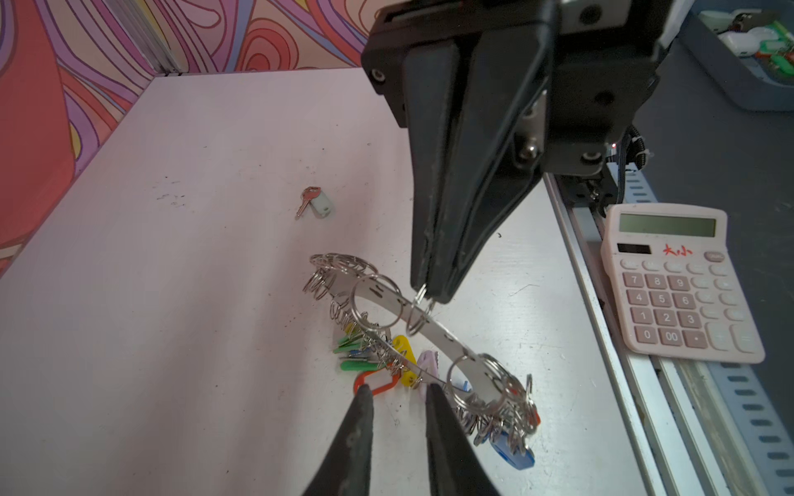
Estimate the distance from the fingertips to the calculator at (679, 284).
A) 203 mm B) 340 mm C) 957 mm D) 570 mm

B) 340 mm

